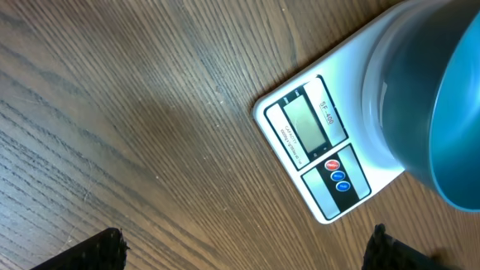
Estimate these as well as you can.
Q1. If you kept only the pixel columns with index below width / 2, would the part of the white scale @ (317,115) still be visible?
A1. no

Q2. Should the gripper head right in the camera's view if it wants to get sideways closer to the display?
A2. yes

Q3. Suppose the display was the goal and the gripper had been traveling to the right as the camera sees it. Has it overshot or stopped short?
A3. stopped short

